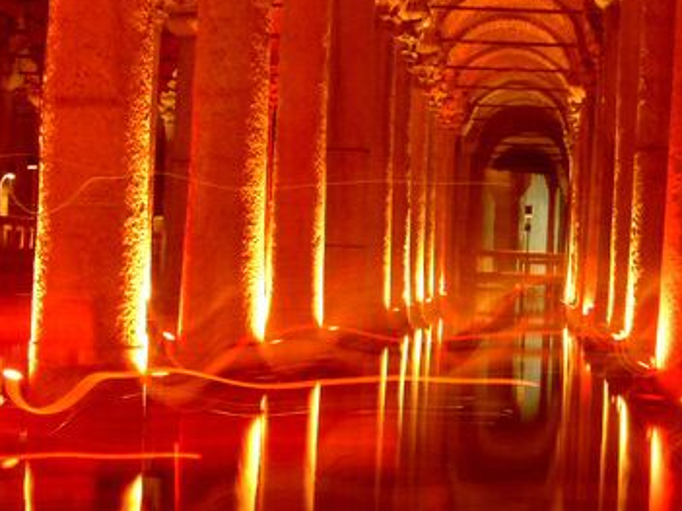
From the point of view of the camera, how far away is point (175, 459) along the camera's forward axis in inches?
328

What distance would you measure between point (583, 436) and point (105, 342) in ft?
11.6

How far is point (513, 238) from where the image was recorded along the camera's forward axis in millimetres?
61084

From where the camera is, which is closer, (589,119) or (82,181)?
(82,181)

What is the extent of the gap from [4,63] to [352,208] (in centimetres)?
1048

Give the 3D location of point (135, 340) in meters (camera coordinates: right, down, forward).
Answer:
(-1.47, 0.61, 9.80)

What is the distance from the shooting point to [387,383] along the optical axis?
13646 mm

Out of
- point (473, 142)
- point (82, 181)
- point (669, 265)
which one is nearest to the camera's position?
point (82, 181)

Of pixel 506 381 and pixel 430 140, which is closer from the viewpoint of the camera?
pixel 506 381

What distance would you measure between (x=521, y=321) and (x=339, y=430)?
17386 mm

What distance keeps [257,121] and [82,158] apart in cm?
286

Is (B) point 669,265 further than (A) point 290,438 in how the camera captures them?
Yes

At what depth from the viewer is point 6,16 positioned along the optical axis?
24555 millimetres

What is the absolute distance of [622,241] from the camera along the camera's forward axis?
18057mm

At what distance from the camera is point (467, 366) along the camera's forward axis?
53.3 ft

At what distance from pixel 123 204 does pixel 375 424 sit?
2578 mm

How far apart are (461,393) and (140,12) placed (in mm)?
5146

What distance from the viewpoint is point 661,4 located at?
1447cm

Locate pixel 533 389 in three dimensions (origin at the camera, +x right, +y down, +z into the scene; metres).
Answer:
(1.90, 1.32, 13.40)

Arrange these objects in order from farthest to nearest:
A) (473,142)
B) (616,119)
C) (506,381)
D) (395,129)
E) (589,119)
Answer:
(473,142) > (589,119) > (395,129) > (616,119) > (506,381)

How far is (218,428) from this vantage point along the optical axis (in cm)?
977

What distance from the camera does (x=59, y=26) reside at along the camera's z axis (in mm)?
9346

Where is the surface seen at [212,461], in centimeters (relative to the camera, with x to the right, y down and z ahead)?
(-78, 126, 832)
